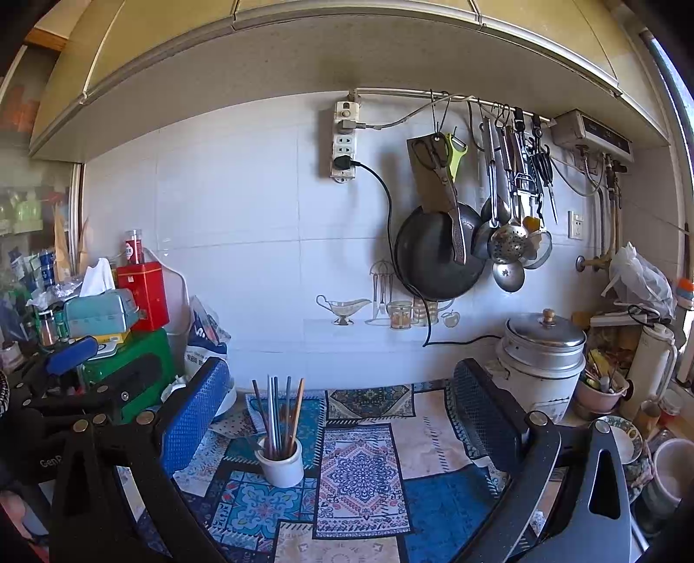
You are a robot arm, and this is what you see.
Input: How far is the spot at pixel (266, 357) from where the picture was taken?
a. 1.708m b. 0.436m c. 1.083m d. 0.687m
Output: d
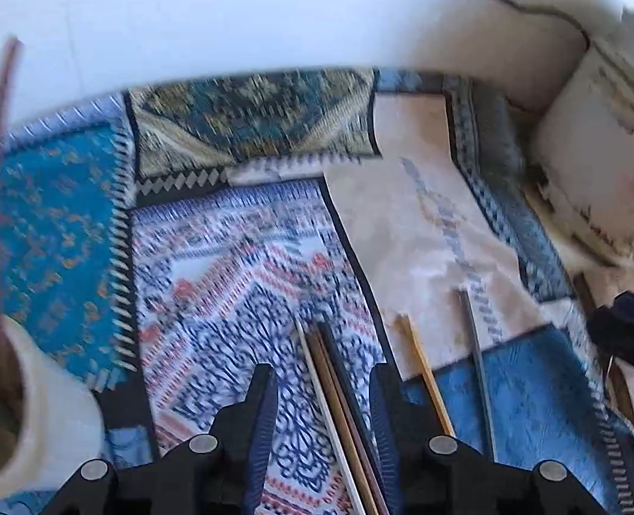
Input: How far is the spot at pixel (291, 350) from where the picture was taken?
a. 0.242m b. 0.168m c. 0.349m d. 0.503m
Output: a
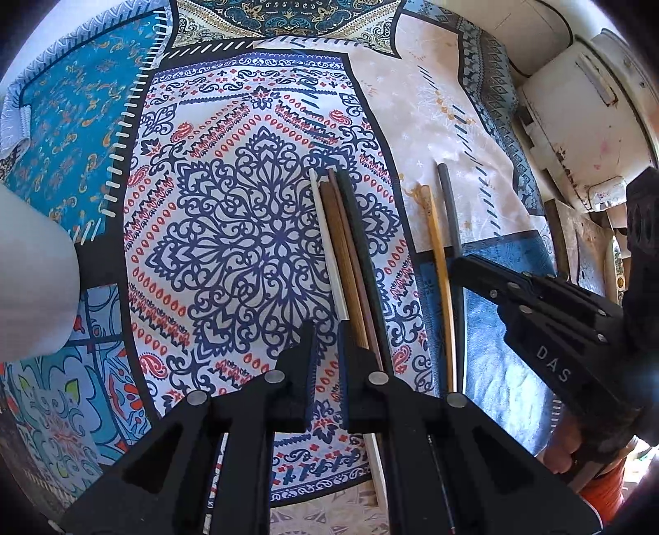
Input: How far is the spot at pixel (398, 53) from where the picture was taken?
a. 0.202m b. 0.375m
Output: a
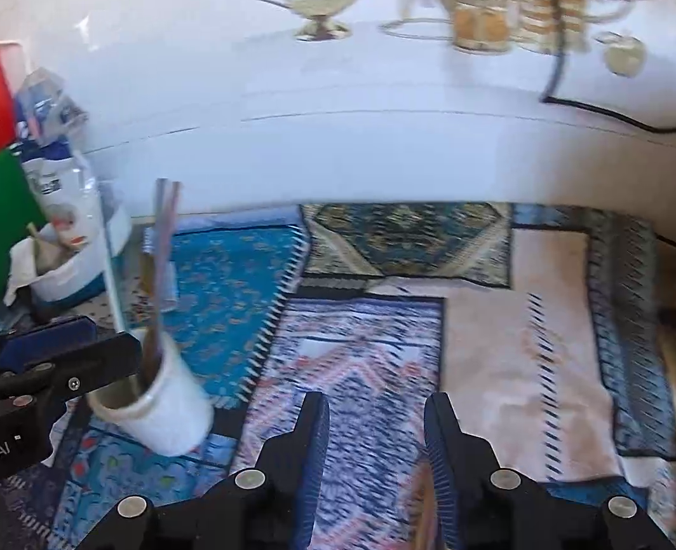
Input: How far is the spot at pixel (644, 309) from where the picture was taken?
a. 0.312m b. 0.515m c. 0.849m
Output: a
